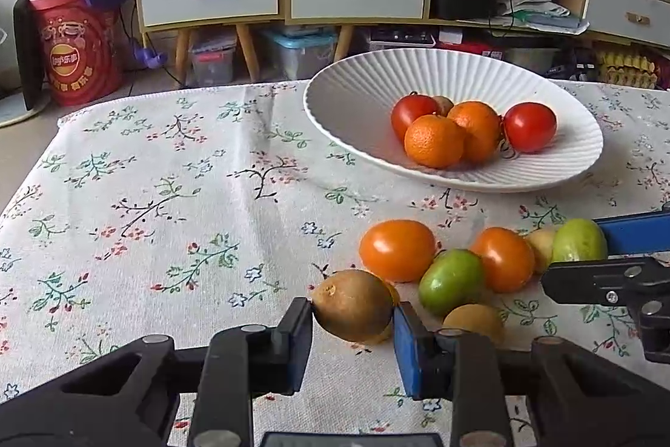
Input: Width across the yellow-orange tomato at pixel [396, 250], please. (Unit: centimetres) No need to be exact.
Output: 4 cm
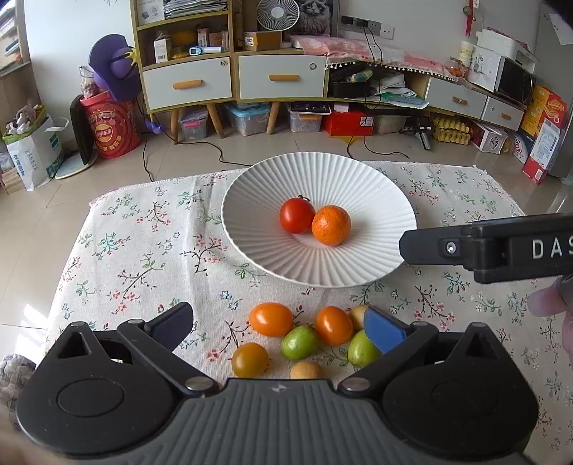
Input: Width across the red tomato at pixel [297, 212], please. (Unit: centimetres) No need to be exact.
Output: 4 cm
